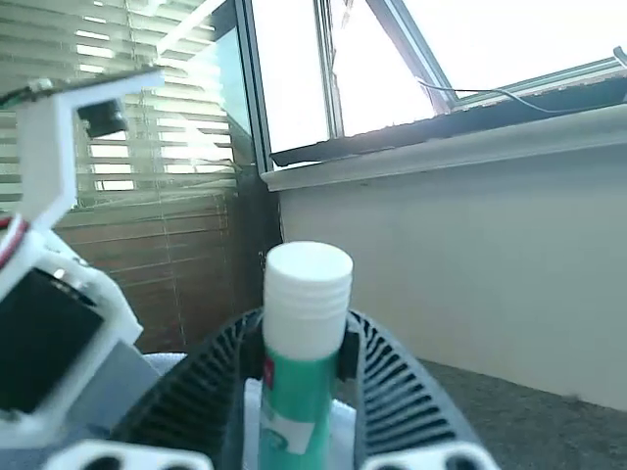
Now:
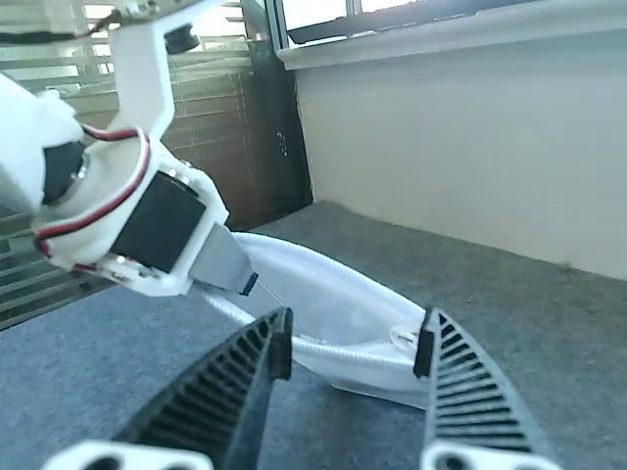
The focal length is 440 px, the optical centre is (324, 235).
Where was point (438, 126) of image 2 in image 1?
[421, 245]
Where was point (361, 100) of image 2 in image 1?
[343, 219]
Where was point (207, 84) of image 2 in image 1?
[189, 203]
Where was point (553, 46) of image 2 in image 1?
[531, 166]
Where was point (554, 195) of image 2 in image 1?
[552, 318]
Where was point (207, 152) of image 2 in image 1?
[184, 269]
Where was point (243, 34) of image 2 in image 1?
[230, 158]
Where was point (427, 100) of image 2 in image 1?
[409, 219]
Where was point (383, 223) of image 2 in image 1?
hidden
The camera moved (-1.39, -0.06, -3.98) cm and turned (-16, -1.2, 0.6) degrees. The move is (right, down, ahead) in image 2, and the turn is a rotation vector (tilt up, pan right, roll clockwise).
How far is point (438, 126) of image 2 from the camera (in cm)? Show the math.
Match in image 1: (421, 245)
Lens distortion: small
Without the rotation = (421, 245) rotated by (16, 1.2, -0.6) degrees = (434, 118)
Parallax in y = 118 - 126 = -8 px, too small to triangulate
Depth by eye: about 55.9 cm
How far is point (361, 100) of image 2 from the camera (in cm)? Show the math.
Match in image 1: (343, 219)
Lens distortion: small
Without the rotation = (343, 219) rotated by (16, 1.2, -0.6) degrees = (353, 91)
Parallax in y = 91 - 100 = -9 px, too small to triangulate
Depth by eye: about 64.7 cm
